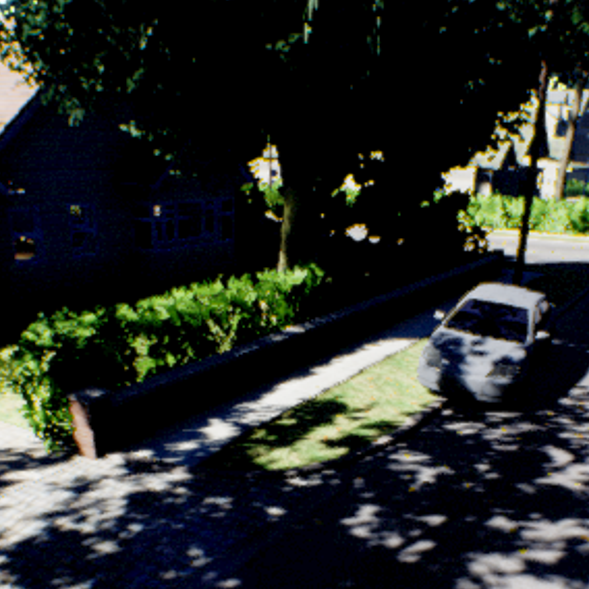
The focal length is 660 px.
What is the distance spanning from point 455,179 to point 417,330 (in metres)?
36.7

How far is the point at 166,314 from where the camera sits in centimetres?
1157

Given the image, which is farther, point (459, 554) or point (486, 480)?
point (486, 480)

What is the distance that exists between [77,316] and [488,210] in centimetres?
3392

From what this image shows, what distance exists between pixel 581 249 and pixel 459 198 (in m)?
11.8

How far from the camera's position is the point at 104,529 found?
24.8 feet

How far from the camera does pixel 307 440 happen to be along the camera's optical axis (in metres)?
10.1

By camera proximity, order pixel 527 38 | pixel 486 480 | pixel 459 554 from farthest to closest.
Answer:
pixel 527 38
pixel 486 480
pixel 459 554

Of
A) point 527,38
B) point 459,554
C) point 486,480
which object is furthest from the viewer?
point 527,38

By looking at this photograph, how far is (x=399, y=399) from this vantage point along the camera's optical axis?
11923 millimetres

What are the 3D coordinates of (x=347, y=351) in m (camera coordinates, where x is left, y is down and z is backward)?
(-1.22, 1.38, -14.99)

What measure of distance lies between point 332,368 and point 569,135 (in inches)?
1432

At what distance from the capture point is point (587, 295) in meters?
22.3

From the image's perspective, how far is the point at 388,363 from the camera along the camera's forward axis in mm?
14065

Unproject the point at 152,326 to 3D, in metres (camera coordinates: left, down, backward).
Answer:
(2.31, 0.62, -11.18)

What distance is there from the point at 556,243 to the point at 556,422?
26746 mm

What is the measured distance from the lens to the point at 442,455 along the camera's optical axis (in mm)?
9797

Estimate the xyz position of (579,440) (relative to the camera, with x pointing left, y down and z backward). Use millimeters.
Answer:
(-4667, 2399, -10358)

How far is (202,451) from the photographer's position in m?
9.68

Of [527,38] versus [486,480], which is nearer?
[486,480]

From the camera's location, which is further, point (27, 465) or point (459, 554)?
point (27, 465)

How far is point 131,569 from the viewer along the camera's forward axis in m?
6.79

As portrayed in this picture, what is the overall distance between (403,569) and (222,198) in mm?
20040
